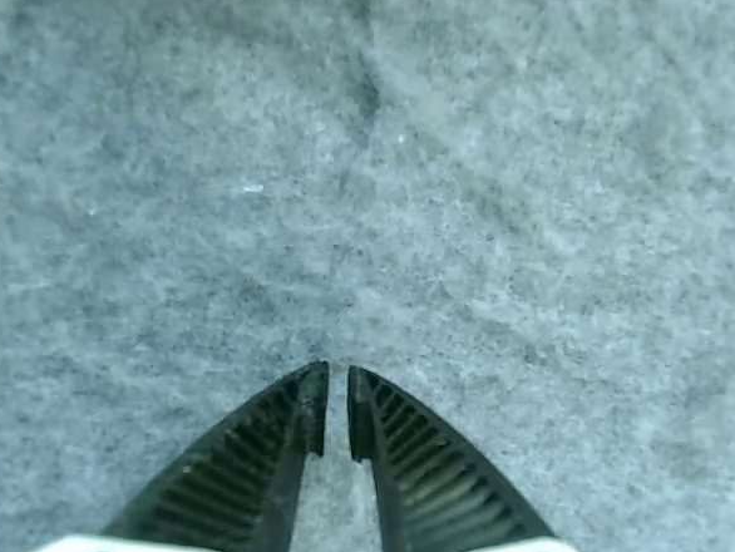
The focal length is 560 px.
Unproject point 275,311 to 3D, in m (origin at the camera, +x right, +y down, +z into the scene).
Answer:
(-0.022, 0.008, 0.132)

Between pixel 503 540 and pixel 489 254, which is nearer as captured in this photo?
pixel 503 540

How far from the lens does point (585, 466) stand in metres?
0.135

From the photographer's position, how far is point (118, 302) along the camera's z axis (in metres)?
0.130

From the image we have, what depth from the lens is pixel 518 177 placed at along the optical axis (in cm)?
14.0

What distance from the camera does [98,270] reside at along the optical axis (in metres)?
0.130

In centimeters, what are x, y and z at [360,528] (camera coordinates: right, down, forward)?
(-0.2, 5.7, 12.8)

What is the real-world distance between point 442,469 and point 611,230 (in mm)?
81

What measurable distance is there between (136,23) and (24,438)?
0.324ft

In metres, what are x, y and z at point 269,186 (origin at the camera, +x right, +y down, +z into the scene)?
(-0.024, -0.021, 0.136)

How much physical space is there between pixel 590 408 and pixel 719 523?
0.139 ft

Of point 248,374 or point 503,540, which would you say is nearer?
point 503,540

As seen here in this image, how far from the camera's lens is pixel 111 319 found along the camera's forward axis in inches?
5.10

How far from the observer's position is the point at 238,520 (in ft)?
0.270

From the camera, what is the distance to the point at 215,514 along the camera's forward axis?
3.25 inches

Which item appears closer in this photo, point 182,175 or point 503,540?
point 503,540

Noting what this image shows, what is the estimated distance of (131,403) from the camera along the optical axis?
12.8cm

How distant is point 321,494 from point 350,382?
27 millimetres

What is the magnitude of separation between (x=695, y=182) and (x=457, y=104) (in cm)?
6.4

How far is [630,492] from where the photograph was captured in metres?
0.135

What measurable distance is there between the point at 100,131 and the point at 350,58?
6.2cm
